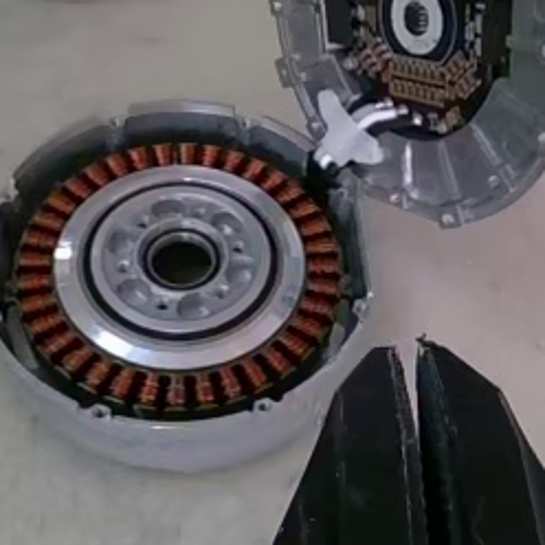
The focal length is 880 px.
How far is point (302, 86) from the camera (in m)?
0.220
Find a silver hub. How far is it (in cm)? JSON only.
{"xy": [176, 264], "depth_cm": 20.5}
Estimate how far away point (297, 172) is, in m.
0.227
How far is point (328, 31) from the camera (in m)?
0.209
